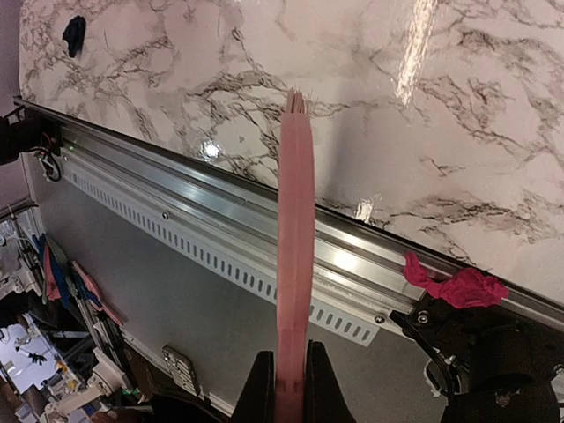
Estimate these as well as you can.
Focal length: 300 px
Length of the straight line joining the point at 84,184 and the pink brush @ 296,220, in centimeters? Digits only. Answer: 50.9
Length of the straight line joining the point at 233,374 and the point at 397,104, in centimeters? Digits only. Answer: 47.4
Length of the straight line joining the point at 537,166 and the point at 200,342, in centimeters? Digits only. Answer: 50.6
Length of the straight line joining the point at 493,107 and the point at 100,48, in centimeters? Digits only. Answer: 43.1
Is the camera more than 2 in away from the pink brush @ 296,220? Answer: Yes
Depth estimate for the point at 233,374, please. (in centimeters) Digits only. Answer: 46.4
